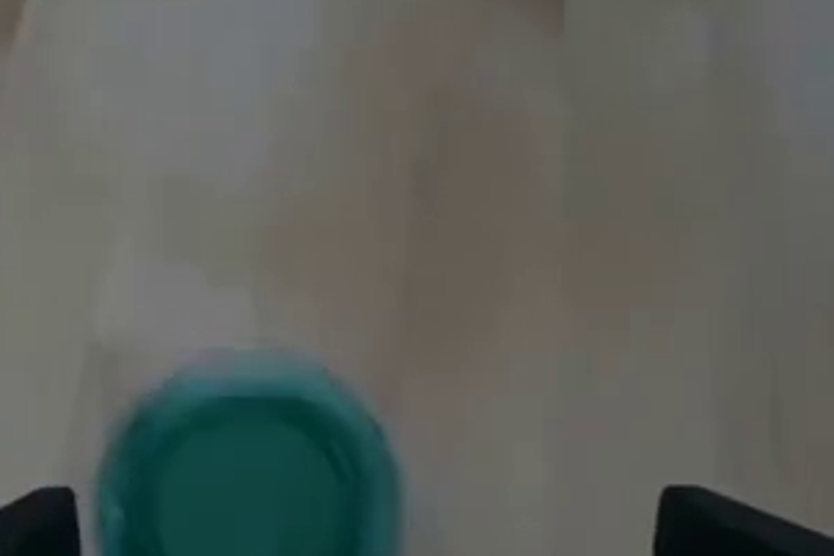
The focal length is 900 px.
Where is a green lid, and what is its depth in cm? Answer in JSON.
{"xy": [243, 507], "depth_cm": 12.7}
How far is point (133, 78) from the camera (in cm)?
27.6
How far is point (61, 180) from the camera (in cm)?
26.5
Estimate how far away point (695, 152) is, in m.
0.265
